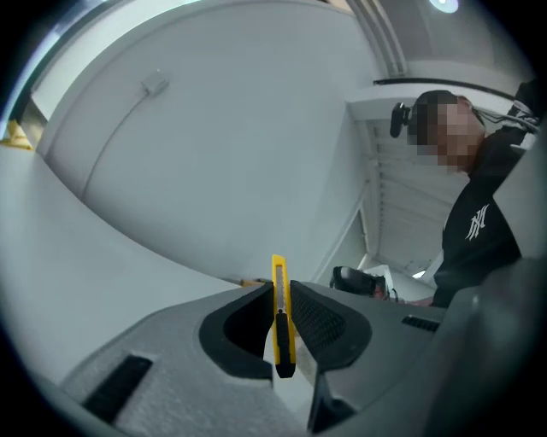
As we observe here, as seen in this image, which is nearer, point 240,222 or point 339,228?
point 240,222

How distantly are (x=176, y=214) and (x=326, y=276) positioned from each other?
2611mm

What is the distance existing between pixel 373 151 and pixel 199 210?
180.3cm

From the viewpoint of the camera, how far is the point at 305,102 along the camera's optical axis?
2.187ft

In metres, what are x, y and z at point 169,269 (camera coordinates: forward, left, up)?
(0.365, 0.380, -0.185)

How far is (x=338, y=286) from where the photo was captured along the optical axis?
0.700 feet

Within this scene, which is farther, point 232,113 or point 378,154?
point 378,154

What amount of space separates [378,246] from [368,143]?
3.67 m

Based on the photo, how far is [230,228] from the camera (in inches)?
26.42

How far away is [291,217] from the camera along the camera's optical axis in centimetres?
91.8

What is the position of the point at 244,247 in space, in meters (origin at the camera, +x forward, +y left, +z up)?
(0.759, 0.195, -0.179)

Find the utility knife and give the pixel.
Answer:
(281, 324)

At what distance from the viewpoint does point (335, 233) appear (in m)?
1.47

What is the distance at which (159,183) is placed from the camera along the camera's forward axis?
41.7cm

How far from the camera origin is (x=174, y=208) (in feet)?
1.58

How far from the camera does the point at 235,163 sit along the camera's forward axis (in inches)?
22.91

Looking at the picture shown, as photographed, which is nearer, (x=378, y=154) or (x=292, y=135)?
(x=292, y=135)

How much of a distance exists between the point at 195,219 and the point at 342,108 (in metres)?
1.41
